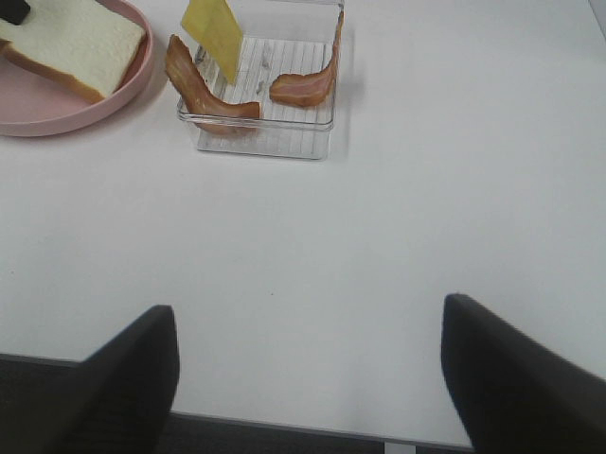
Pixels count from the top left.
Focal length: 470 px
<question>Which sits in front relative to the camera, point [556, 402] or the plate at pixel [58, 112]? Use a full sentence.</question>
<answer>Depth-wise, of point [556, 402] and the plate at pixel [58, 112], the nearer is point [556, 402].</answer>
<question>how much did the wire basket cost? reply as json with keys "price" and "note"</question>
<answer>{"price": null, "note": "can't tell the price from a photo"}</answer>
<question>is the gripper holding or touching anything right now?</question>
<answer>no, nothing</answer>
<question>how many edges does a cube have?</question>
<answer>12 edges</answer>
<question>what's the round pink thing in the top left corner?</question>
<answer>a pink plate or shallow dish</answer>
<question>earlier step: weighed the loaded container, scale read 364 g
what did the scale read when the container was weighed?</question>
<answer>the scale read 364 g.</answer>
<question>If you measured straight from point [250, 162] to the plate at pixel [58, 112] with a ruler, what would you get? Use a full sentence.</question>
<answer>The Euclidean distance from point [250, 162] to the plate at pixel [58, 112] measures 19cm.</answer>
